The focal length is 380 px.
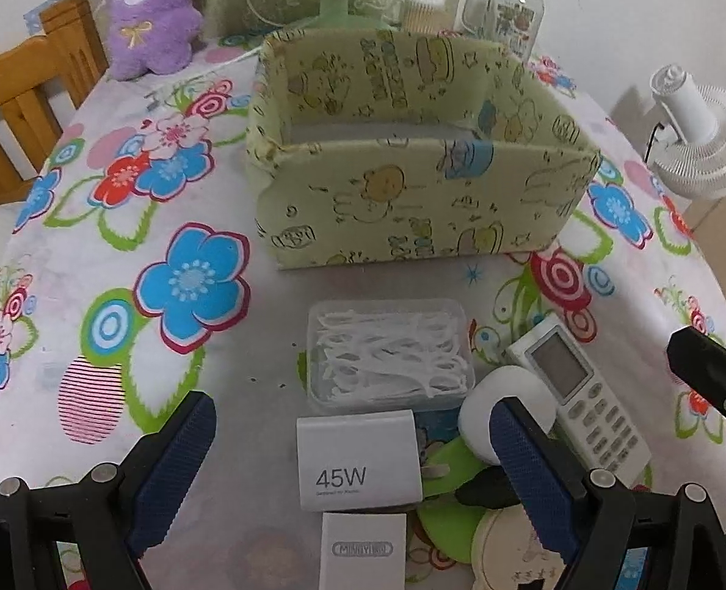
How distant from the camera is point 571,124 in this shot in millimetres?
193

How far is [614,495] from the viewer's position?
0.06 meters

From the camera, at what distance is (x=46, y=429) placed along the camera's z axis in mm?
168

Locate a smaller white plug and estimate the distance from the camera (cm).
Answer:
(363, 559), 13.9 cm

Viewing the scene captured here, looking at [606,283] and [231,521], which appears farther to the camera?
[606,283]

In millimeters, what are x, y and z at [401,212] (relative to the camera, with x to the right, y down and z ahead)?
(21, -43, 195)

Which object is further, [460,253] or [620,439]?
[460,253]

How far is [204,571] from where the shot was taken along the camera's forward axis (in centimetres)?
14.5

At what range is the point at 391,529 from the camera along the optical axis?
14.7 cm

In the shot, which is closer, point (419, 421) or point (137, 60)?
point (419, 421)

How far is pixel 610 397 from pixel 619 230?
175mm

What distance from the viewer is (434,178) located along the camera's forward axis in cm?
17.2

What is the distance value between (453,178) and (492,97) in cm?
16.2

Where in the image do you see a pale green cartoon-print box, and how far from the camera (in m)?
[424,195], 0.185 m

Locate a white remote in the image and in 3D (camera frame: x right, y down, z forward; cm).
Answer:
(578, 404), at (12.5, 6.3, 18.5)

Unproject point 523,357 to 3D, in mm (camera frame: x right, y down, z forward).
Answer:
(92, 36, 200)

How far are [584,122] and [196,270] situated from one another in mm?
461

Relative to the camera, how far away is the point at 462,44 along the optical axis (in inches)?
9.66

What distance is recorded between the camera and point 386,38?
9.35 inches

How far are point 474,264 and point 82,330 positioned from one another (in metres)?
0.28
